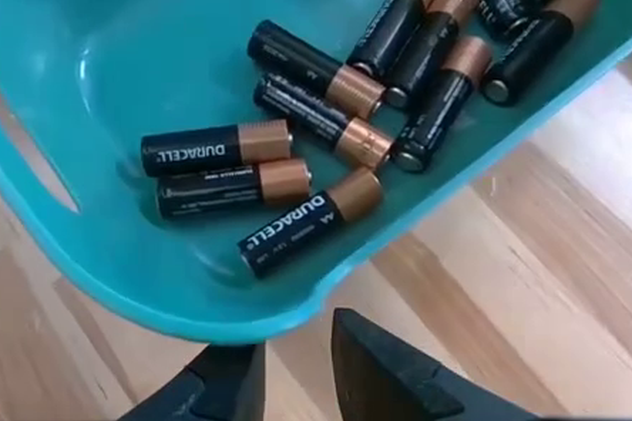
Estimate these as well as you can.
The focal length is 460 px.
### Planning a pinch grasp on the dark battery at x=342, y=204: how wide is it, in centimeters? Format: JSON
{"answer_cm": 1.3}

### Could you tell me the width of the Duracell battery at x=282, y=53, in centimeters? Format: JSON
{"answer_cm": 1.2}

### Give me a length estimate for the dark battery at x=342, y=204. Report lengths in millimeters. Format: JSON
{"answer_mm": 49}

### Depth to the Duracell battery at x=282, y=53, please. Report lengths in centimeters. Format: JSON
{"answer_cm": 15.3}

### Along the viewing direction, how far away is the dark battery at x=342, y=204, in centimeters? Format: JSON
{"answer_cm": 14.3}

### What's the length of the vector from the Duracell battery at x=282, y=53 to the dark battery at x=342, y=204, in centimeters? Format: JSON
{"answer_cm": 5.5}

